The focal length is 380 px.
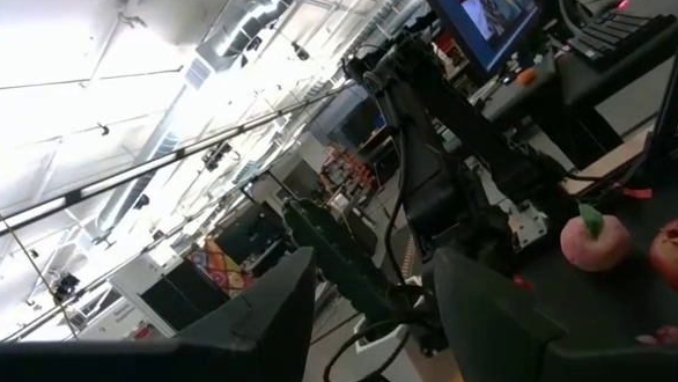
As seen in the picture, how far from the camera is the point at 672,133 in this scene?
51.5cm

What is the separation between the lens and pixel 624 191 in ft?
1.779

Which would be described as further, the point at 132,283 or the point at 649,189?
the point at 132,283

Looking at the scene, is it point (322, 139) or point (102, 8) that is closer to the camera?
point (102, 8)

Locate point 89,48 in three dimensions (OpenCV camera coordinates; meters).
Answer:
(-1.825, -1.046, 2.754)

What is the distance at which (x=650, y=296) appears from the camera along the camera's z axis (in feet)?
1.308

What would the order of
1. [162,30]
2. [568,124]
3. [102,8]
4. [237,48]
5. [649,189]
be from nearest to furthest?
[649,189] < [568,124] < [102,8] < [162,30] < [237,48]

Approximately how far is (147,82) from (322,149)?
236.7 cm

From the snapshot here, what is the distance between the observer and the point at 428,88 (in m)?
0.542

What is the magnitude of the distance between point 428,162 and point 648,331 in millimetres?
281

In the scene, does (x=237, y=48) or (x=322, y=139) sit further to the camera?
(x=322, y=139)

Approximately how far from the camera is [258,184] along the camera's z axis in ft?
16.602

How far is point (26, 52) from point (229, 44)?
5.132 ft

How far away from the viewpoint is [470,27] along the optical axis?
86.9 cm

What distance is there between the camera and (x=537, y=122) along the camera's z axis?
36.99 inches

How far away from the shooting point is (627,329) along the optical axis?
15.33 inches

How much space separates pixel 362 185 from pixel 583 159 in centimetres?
439.4

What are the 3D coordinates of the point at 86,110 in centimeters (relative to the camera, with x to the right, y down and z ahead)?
(-214.2, -68.1, 318.1)

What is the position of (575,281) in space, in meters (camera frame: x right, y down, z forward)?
(0.321, 0.123, 0.500)

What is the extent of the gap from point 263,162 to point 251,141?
314mm

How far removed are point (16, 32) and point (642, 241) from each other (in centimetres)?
313.6

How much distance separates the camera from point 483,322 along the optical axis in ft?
0.250

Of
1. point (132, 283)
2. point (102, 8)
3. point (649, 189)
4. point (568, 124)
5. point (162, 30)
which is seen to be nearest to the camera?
point (649, 189)
